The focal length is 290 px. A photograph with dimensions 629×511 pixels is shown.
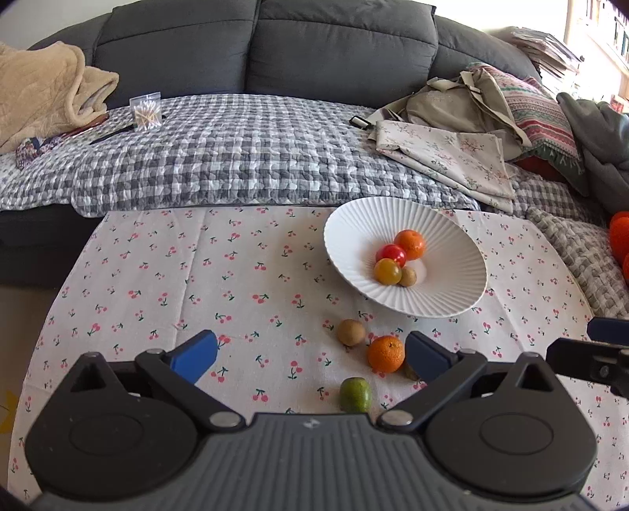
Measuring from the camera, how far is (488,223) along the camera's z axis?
450mm

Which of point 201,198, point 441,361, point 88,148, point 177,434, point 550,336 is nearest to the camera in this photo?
point 177,434

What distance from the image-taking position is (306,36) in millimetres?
700

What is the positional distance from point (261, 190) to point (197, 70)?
0.630 meters

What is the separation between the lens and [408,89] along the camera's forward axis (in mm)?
755

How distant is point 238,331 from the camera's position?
291 millimetres

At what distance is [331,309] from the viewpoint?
0.318 m

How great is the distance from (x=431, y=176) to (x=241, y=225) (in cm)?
34.5

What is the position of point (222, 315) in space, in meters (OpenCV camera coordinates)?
(-0.095, 0.055, 0.302)

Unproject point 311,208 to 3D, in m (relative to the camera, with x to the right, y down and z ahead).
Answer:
(0.001, -0.086, 0.445)

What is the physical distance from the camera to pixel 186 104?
668mm

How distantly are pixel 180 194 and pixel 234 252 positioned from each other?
150 mm

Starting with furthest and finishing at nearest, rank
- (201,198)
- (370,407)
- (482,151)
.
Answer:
1. (482,151)
2. (201,198)
3. (370,407)

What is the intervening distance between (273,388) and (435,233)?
1.002 feet

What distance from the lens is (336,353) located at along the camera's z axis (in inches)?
11.09

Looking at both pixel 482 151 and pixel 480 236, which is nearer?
pixel 480 236

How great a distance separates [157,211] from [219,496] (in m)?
0.460

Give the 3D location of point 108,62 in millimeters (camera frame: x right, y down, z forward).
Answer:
(-697, -695, 639)

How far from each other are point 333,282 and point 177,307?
0.600ft

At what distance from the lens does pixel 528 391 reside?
0.189 feet

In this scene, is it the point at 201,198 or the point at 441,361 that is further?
the point at 201,198

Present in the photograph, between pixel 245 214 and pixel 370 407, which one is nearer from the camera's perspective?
pixel 370 407

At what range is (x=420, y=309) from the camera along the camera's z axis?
28.8cm
